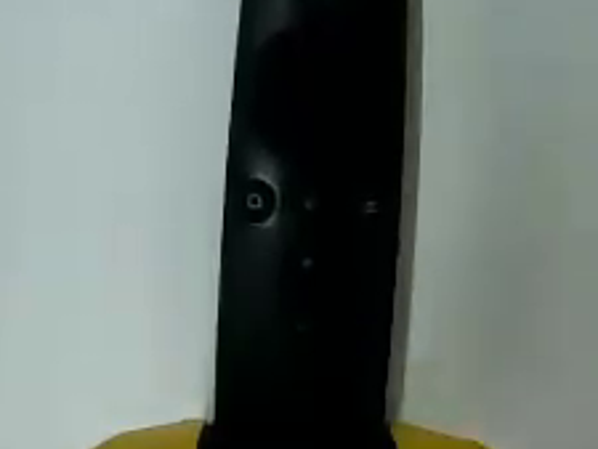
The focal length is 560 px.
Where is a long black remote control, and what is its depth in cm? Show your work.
Location: (320, 41)
Edges: (224, 228), (397, 241)
Apparent size = sqrt((397 - 224)^2 + (241 - 228)^2) = 173 px
Physical size: about 3.4 cm
Distance from the camera = focal length * physical size / apparent size = 560 * 3.4 / 173 = 11.0 cm
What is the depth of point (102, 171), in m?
0.140
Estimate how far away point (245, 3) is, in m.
0.117
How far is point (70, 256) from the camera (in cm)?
13.8
